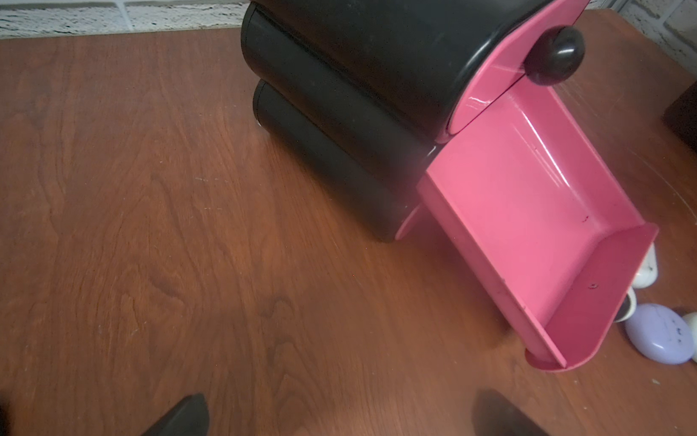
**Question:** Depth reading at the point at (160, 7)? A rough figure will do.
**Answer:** That's 429 millimetres.

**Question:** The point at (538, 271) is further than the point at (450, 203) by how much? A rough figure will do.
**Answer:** 56 millimetres behind.

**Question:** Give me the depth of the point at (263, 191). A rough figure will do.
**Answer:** The camera is 297 millimetres from the point at (263, 191).

